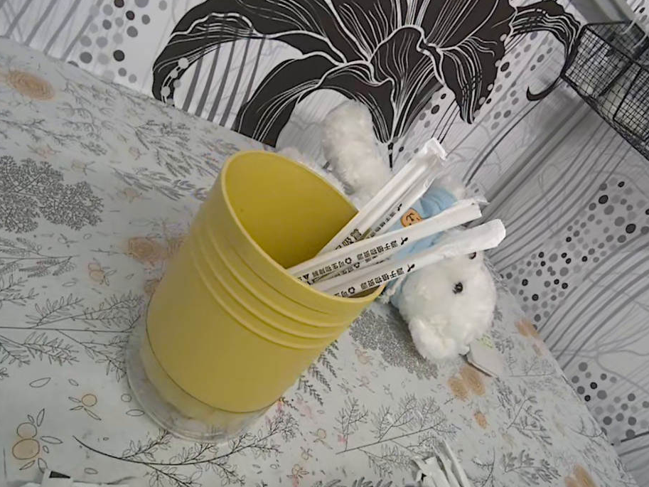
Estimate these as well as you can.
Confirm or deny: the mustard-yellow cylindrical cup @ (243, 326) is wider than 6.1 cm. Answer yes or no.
Yes.

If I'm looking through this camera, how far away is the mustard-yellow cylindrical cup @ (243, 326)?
Maybe 25.6 cm.

